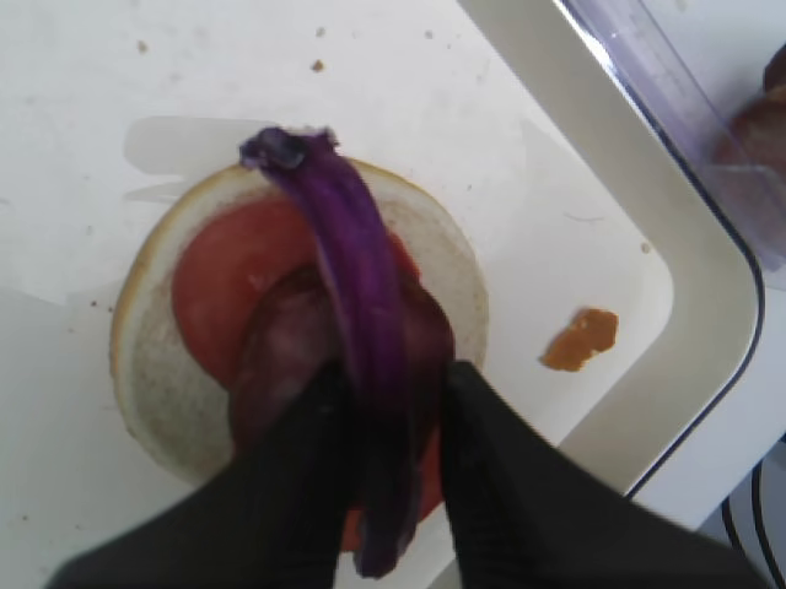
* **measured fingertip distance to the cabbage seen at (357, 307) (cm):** 2.9
